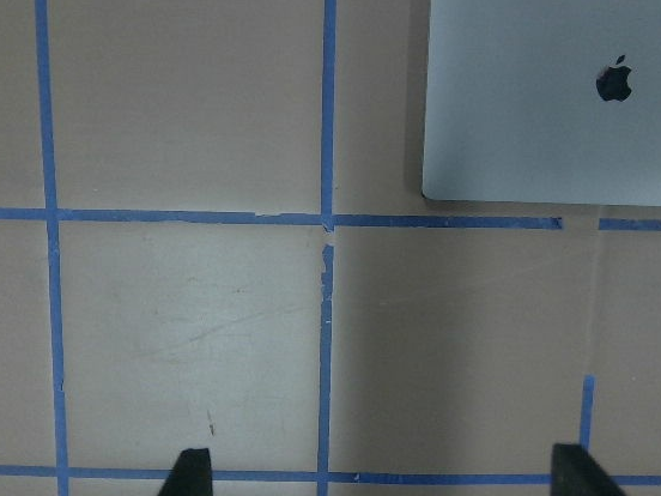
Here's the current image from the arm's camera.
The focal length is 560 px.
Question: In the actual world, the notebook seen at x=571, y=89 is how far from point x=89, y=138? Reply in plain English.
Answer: Somewhere around 41.0 cm.

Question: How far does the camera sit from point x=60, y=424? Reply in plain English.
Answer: The camera is 50.8 cm from point x=60, y=424.

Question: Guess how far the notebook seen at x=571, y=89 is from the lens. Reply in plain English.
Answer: Roughly 46.5 cm.

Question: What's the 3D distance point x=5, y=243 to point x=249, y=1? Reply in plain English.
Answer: ~29.7 cm

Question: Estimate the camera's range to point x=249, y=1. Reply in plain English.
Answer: Point x=249, y=1 sits about 46.4 cm away.

